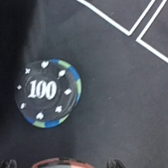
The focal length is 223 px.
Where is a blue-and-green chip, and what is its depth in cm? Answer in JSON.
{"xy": [74, 85], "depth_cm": 13.6}
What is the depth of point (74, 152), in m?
0.146
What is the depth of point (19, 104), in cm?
13.8
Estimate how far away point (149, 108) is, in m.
0.142
